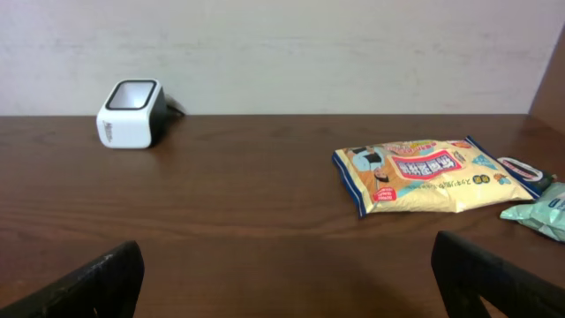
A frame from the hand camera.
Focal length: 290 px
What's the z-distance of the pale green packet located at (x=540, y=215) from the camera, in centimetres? 31.7 centimetres
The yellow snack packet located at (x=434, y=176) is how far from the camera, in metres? 0.363 metres
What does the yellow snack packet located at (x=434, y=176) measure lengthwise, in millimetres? 213 millimetres
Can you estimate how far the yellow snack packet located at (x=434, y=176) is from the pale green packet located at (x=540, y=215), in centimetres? 11.3 centimetres
